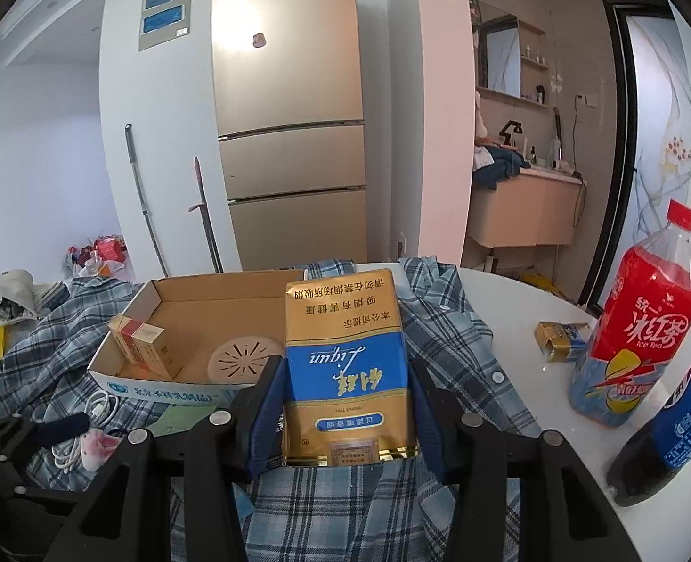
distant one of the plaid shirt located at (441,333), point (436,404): plaid shirt located at (441,333)
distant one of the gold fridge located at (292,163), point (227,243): point (227,243)
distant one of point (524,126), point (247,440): point (524,126)
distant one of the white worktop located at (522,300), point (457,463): white worktop located at (522,300)
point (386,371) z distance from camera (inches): 4.2
